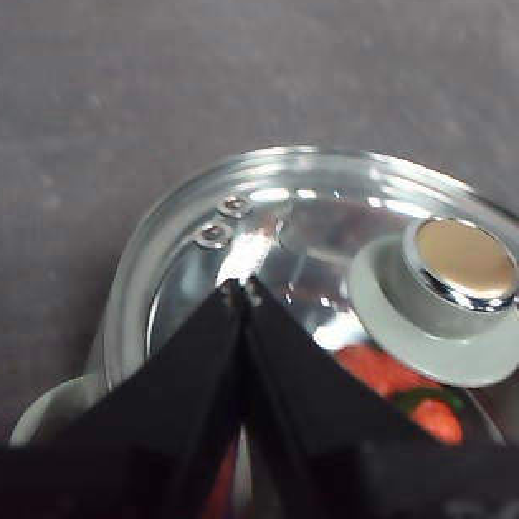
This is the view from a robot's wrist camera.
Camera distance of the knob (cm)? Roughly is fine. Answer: 26
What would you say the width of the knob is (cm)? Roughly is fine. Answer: 6
